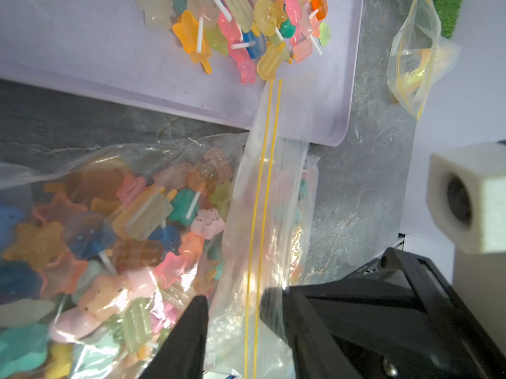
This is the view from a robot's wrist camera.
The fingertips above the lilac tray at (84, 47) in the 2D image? No
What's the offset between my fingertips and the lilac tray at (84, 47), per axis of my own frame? Left: 8 cm, then up: 10 cm, then forward: 6 cm
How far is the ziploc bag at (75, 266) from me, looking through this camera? 10 cm
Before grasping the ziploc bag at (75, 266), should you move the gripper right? No
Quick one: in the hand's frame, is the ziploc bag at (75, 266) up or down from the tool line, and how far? Up: 1 cm
